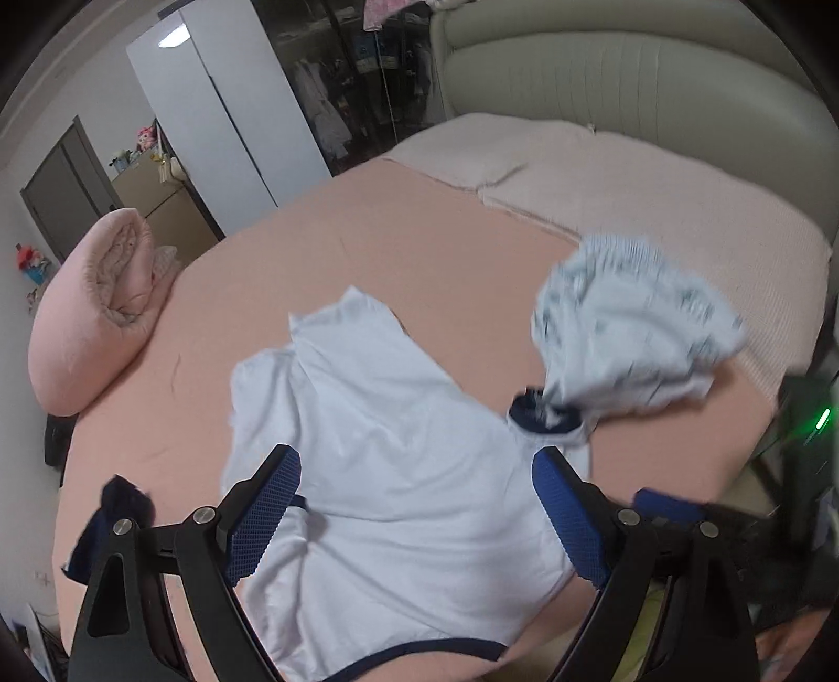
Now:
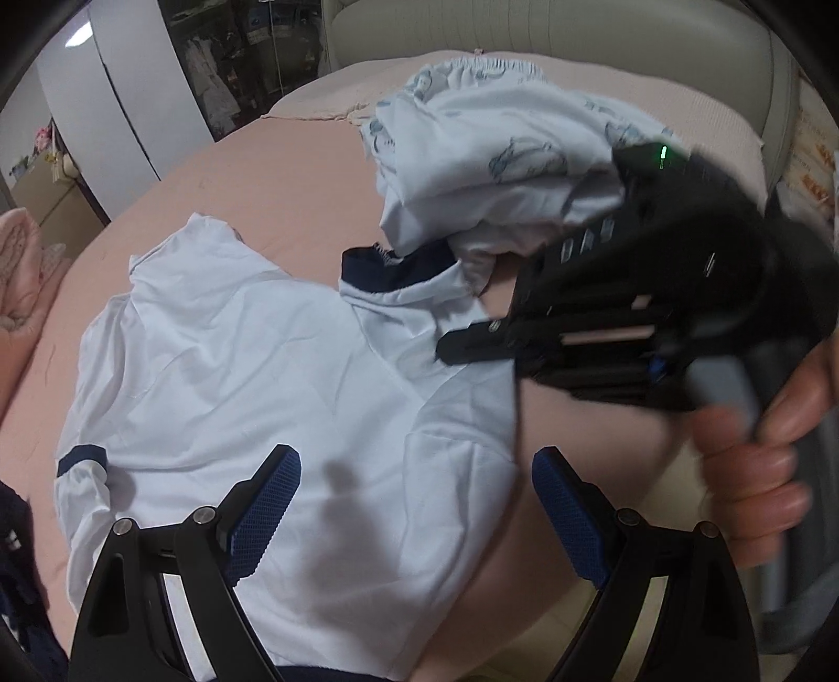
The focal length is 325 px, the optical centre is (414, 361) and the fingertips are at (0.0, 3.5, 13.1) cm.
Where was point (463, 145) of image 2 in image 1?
[605, 367]
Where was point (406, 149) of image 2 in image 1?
[570, 356]
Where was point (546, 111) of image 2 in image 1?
[657, 331]
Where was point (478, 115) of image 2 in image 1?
[616, 332]
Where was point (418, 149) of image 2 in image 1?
[578, 359]
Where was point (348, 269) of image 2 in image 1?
[517, 412]
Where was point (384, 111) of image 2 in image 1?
[554, 307]
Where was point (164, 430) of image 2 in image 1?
[365, 492]
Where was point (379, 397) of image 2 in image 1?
[528, 498]
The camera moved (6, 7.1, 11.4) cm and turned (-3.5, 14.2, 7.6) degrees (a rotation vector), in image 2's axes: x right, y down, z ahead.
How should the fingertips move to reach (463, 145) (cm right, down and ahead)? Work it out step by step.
Match in image 1: (605, 367)
Lens distortion: too large to triangulate
Depth by eye ≈ 12.0 cm
Right of the camera ≈ 2.2 cm
Down from the camera ≈ -9.6 cm
Offset = (right, down, depth) − fingertips = (2.2, -9.6, 12.0) − (0.0, 3.5, 13.1) = (2.2, -13.1, -1.1) cm
Would the fingertips close on that exact spot? no
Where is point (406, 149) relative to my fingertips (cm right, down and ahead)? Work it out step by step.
Match in image 1: (570, 356)
Lens distortion: too large to triangulate
Depth by eye ≈ 12.1 cm
Right of the camera ≈ -0.3 cm
Down from the camera ≈ -9.3 cm
Offset = (right, down, depth) − fingertips = (-0.3, -9.3, 12.1) − (0.0, 3.5, 13.1) = (-0.3, -12.8, -1.0) cm
Would the fingertips close on that exact spot? no
